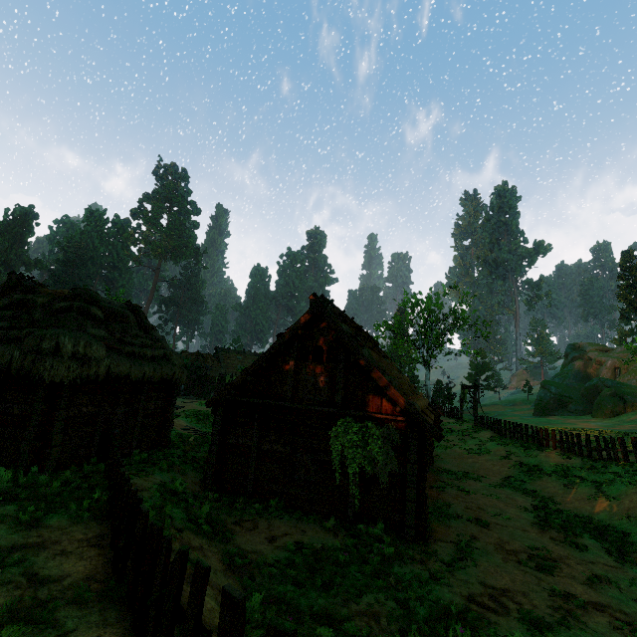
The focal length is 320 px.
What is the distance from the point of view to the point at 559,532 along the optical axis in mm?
11578

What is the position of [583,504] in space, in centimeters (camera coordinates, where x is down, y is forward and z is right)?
(823, 1412, 1176)

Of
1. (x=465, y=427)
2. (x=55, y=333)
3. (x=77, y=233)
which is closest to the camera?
(x=55, y=333)

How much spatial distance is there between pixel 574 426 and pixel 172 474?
38.8 meters

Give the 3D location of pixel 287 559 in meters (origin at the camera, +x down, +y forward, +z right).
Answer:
(6.25, 8.25, -0.81)

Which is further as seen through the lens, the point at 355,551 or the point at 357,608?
the point at 355,551

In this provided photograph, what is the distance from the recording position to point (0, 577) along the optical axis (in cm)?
473

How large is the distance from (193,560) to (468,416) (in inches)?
2076

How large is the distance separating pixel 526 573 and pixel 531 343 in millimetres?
84881

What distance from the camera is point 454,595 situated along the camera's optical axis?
292 inches

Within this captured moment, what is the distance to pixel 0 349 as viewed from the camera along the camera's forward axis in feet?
32.5

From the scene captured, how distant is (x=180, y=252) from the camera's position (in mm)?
78500

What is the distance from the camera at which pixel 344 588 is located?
7.30 m

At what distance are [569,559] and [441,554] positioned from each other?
4085mm

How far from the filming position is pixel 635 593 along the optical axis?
26.8 feet

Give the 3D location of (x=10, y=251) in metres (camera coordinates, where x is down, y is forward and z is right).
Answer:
(-13.63, 64.62, -62.50)

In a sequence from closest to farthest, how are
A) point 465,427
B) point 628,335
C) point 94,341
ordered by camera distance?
point 94,341
point 465,427
point 628,335

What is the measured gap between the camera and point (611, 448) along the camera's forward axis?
16.7 meters

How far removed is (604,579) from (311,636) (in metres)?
8.48

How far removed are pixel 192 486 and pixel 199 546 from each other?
4964 millimetres

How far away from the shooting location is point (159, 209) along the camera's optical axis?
257ft

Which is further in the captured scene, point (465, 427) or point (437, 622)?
point (465, 427)

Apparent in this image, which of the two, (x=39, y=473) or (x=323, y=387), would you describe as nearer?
(x=39, y=473)
